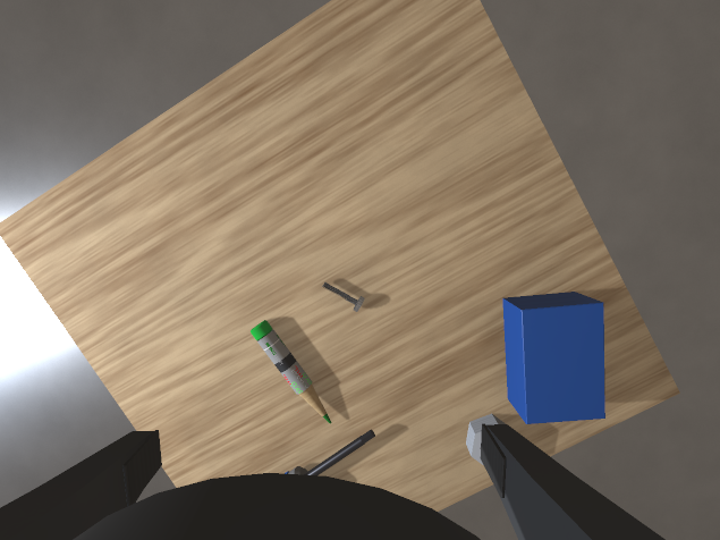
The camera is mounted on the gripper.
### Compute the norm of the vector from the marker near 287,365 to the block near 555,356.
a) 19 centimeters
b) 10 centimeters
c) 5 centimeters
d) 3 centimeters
a) 19 centimeters

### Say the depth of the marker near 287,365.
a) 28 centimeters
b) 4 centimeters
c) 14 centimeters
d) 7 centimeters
a) 28 centimeters

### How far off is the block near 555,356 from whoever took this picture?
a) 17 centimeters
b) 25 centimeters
b) 25 centimeters

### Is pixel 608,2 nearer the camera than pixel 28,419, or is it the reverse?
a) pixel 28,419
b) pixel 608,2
b) pixel 608,2

